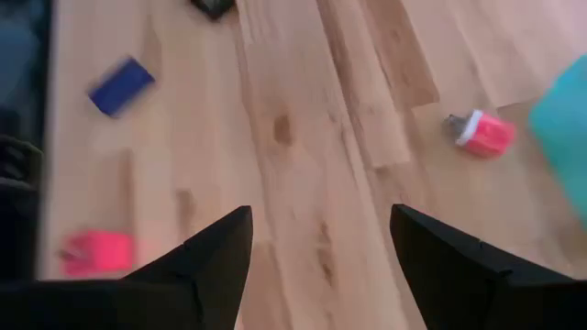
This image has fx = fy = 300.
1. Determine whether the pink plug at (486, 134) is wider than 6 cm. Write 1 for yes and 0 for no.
0
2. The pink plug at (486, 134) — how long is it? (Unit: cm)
5.4
